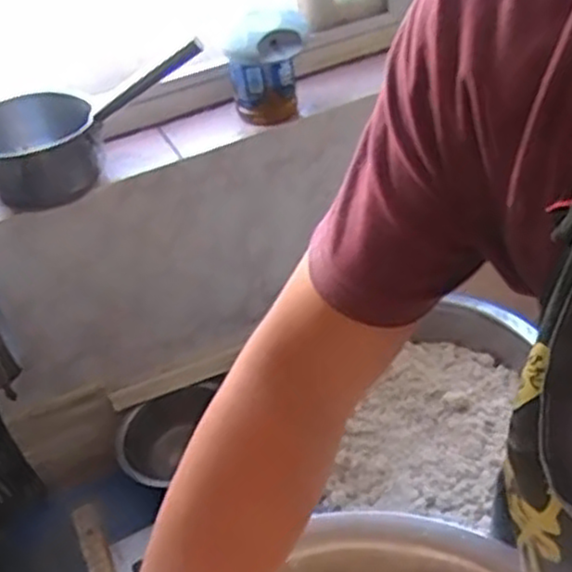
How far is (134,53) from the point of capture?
0.975 metres

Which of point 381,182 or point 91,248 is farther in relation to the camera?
point 91,248

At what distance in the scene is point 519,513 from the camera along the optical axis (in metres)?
0.387

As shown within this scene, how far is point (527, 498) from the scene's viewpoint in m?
0.370

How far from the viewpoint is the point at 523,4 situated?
0.280 metres

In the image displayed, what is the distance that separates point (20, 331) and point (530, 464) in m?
0.771

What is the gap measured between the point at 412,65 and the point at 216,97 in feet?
2.440

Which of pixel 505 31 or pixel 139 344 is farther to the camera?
pixel 139 344

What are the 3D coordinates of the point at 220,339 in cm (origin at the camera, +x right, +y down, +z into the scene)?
(-9.5, 7.8, 108.6)

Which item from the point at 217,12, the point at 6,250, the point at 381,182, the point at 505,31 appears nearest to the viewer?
the point at 505,31

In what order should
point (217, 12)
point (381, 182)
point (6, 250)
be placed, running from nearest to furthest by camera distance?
1. point (381, 182)
2. point (6, 250)
3. point (217, 12)

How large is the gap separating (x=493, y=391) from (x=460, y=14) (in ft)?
2.686

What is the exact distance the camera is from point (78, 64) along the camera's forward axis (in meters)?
0.953

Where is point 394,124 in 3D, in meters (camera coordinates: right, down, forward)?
(0.051, -0.077, 0.347)

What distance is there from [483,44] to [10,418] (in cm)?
91.6

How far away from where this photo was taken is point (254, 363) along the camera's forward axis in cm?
43.1

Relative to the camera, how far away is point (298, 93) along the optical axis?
3.372ft

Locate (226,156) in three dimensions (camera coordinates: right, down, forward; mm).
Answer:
(-76, -167, 951)

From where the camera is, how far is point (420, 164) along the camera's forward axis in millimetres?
341

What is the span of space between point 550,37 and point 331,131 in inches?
27.17

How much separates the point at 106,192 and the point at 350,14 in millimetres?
442

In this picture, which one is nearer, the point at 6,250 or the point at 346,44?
the point at 6,250

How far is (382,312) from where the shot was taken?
15.07 inches
